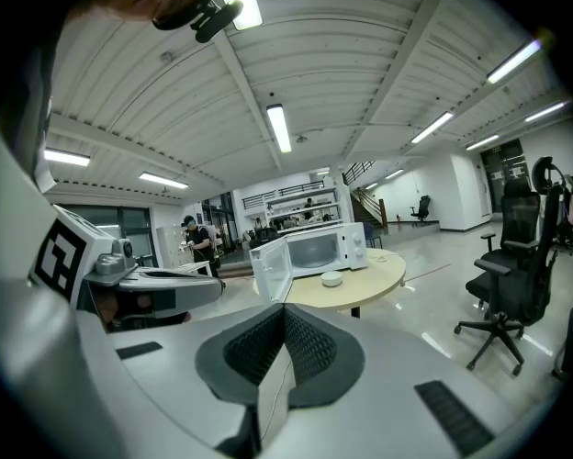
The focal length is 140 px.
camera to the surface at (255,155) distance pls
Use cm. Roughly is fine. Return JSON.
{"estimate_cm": 303}
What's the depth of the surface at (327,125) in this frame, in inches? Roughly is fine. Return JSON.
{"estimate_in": 90}
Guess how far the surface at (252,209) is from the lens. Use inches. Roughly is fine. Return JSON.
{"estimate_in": 188}
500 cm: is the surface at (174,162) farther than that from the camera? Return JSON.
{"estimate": false}
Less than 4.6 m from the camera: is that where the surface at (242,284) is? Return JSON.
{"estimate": true}
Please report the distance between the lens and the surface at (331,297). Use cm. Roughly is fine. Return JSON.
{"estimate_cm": 50}
